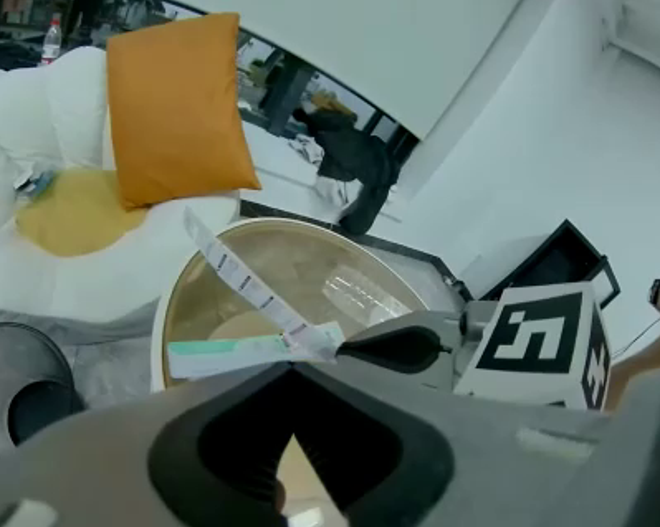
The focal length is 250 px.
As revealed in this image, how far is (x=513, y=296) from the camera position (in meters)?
0.15

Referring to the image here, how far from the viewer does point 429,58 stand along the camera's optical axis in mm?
1067

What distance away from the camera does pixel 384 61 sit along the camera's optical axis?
1.01 meters

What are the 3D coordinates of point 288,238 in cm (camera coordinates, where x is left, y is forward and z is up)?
(9.3, 55.5, 5.6)

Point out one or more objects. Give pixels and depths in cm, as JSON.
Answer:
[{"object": "orange cushion", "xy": [177, 109], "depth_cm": 46.3}, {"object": "strip", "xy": [243, 288], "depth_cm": 23.6}]

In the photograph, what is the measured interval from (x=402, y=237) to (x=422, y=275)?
15.74 inches

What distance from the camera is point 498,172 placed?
1654 mm

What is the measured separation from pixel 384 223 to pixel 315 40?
1.15 metres

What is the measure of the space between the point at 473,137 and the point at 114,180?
71.15 inches

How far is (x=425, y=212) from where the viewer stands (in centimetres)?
171.2

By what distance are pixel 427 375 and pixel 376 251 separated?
165.7 centimetres

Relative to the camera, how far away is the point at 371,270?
2.156 feet

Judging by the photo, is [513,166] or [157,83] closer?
[157,83]

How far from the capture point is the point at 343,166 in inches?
45.52

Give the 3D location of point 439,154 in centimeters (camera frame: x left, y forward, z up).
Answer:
(-69.7, 143.7, 66.1)

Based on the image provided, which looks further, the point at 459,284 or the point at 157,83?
the point at 459,284

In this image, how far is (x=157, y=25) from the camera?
1.291ft

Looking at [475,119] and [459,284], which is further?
[459,284]
